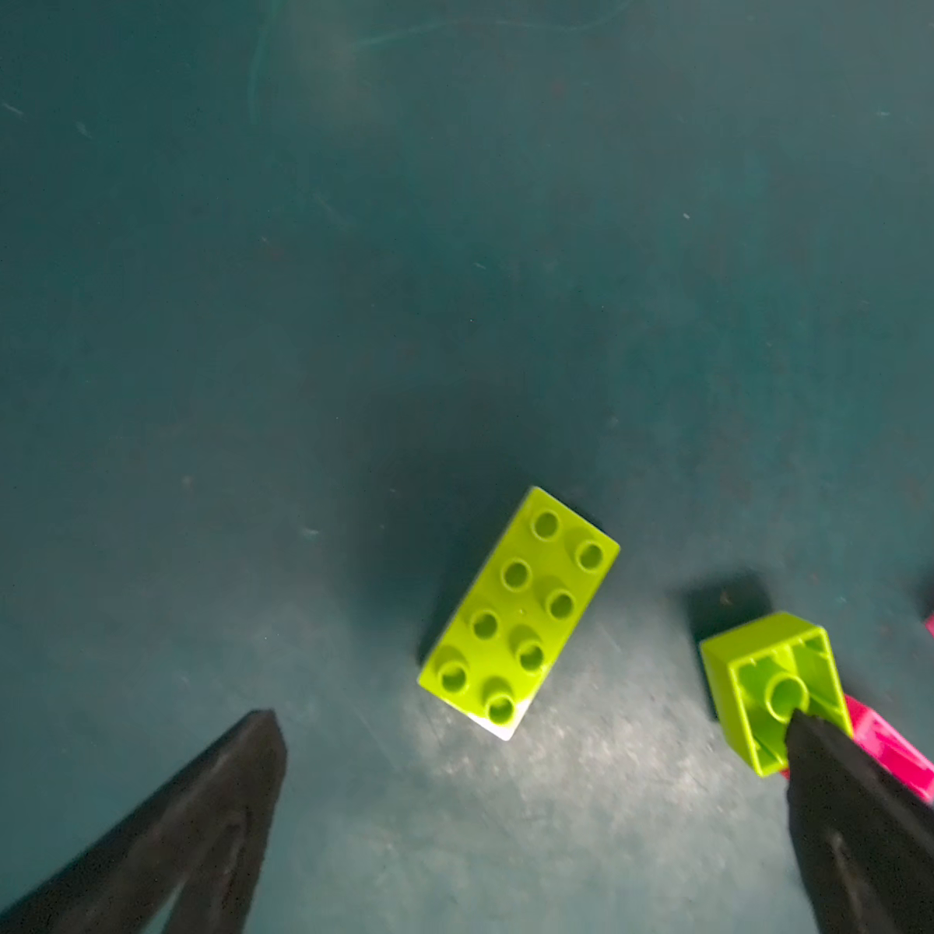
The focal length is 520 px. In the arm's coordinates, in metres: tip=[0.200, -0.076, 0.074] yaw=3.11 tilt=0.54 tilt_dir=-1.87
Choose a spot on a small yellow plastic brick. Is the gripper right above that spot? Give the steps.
Small yellow plastic brick: at (501, 644)
Going straight down, the gripper lands at: (508, 652)
Error right in the image: about -0.001 m
Error up in the image: about 0.002 m
Image right, in the arm's axes = (cos(yaw), sin(yaw)) = (cos(3.11), sin(3.11)) = (-1.000, 0.032)
Image up, in the arm's axes = (-sin(yaw), cos(yaw)) = (-0.032, -1.000)
Move = error right * image right + error up * image up = -0.001 * (-1.000, 0.032) + 0.002 * (-0.032, -1.000) = (0.001, -0.002) m
New position = tip + move = (0.200, -0.076) + (0.001, -0.002) = (0.201, -0.078) m
Length of the move = sqrt(0.001^2 + (-0.002)^2) = 0.002 m
Lined up (within 0.02 m)? 0.002 < 0.02, so yes
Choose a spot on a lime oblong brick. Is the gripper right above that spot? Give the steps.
Lime oblong brick: at (771, 666)
Going straight down, the gripper lands at: (508, 652)
Error right in the image: about 0.077 m
Error up in the image: about -0.005 m
Image right, in the arm's axes = (cos(yaw), sin(yaw)) = (cos(3.11), sin(3.11)) = (-1.000, 0.032)
Image up, in the arm's axes = (-sin(yaw), cos(yaw)) = (-0.032, -1.000)
Move = error right * image right + error up * image up = 0.077 * (-1.000, 0.032) + (-0.005) * (-0.032, -1.000) = (-0.077, 0.007) m
New position = tip + move = (0.200, -0.076) + (-0.077, 0.007) = (0.123, -0.069) m
Length of the move = sqrt((-0.077)^2 + 0.007^2) = 0.077 m
Lined up (within 0.02 m)? 0.077 >= 0.02, so no
